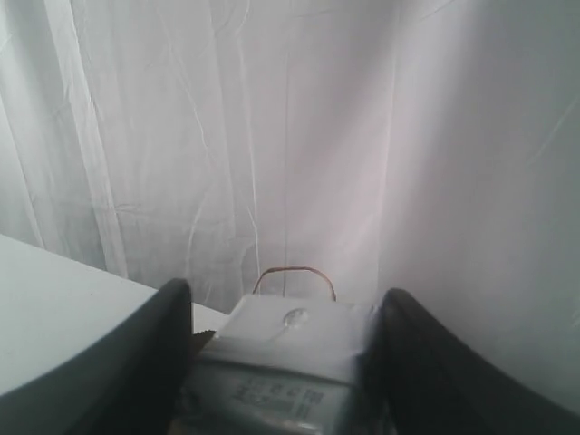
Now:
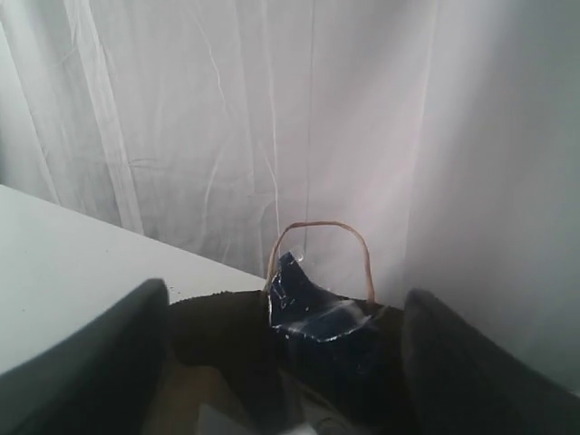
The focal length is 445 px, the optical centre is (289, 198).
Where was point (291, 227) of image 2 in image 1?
[267, 272]
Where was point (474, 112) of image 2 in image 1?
[429, 167]
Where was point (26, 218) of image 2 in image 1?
[14, 263]
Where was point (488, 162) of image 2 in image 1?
[443, 211]
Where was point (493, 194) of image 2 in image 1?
[450, 239]
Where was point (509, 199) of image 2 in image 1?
[464, 244]
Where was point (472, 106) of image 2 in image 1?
[427, 162]
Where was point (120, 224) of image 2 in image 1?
[105, 266]
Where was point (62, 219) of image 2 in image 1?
[49, 264]
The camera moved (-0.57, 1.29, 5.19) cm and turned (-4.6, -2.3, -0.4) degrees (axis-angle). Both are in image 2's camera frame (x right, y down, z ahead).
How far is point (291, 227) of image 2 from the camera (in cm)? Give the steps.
Same point in image 1: (267, 272)
Lens distortion: small
Corrected for the turn = (267, 272) rotated by (4.6, 2.3, 0.4) degrees = (285, 236)
Parallax in y = 236 - 227 = 9 px, too small to triangulate
Depth by eye ~ 73.3 cm
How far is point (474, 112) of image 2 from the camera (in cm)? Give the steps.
Same point in image 1: (429, 167)
Lens distortion: small
Corrected for the turn = (429, 167) rotated by (4.6, 2.3, 0.4) degrees = (451, 131)
Parallax in x = 451 - 474 = -23 px
Pixels from centre = 451 - 289 = 162 px
Depth = (focal length * move right - pixels from centre * move ahead) / parallax = (445 * (-0.57) - 162 * 5.19) / (-23) = (-253.65 - 840.78) / (-23) = -1094.43 / (-23) = 47.6 cm
